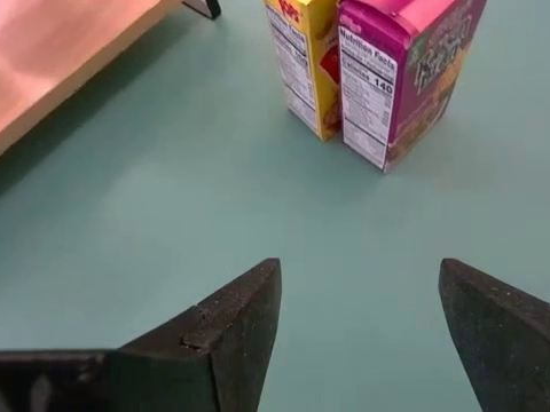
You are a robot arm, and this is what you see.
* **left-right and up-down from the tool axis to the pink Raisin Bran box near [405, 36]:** 0.022 m right, 0.071 m up
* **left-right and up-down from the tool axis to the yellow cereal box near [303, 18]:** 0.022 m left, 0.081 m up
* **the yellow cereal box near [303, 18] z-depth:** 0.178 m
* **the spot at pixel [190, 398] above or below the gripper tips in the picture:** below
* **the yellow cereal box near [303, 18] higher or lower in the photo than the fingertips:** higher
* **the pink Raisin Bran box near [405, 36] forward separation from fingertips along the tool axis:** 0.074 m
